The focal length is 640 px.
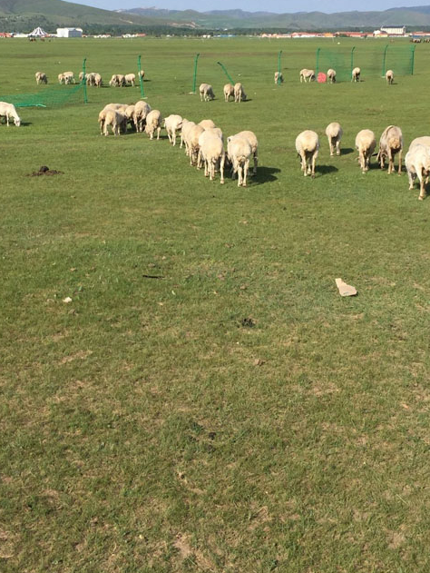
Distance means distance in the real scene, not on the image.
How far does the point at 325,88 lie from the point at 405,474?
41075mm

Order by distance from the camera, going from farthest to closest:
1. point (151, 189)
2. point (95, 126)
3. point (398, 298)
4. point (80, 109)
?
1. point (80, 109)
2. point (95, 126)
3. point (151, 189)
4. point (398, 298)

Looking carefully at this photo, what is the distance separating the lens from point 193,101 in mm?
36144

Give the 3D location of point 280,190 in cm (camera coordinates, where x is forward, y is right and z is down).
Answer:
(1667, 170, -251)

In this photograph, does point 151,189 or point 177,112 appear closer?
point 151,189

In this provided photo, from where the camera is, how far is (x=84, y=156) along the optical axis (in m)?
20.9

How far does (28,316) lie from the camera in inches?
367

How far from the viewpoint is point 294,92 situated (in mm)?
41537

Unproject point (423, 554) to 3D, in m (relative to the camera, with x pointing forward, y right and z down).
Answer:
(5.57, 1.65, 2.12)

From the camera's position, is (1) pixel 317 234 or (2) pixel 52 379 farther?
(1) pixel 317 234

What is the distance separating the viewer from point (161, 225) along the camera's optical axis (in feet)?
44.8

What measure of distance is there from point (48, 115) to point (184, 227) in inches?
797

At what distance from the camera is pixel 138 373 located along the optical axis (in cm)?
793

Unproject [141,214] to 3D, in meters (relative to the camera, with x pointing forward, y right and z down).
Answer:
(14.42, -1.68, -1.63)

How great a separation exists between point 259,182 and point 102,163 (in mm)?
5432

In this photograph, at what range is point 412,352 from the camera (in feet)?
28.4

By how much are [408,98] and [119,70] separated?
96.8ft

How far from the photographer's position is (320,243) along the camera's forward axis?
41.7 ft

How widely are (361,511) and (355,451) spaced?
0.83m

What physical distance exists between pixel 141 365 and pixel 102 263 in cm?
372

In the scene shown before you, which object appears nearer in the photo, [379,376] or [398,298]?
[379,376]

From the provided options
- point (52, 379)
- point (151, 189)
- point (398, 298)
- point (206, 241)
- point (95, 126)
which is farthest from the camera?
point (95, 126)

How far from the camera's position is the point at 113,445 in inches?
262
